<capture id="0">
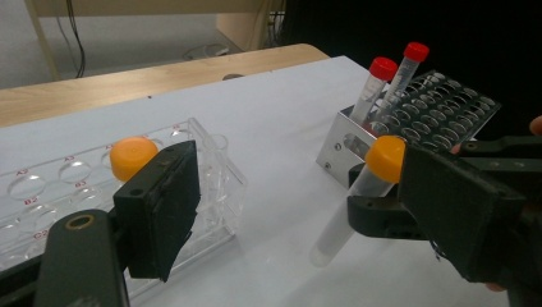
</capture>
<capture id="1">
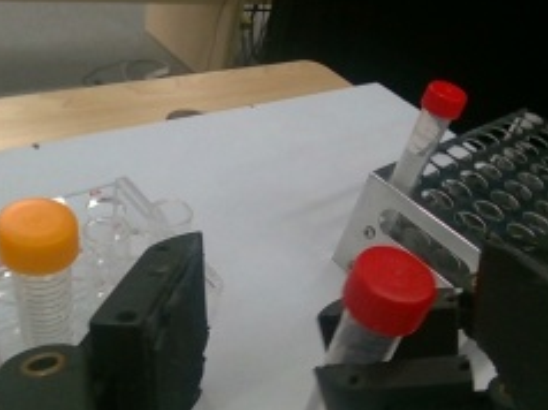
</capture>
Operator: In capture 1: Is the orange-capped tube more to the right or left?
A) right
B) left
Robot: B)
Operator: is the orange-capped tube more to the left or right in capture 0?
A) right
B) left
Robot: B)
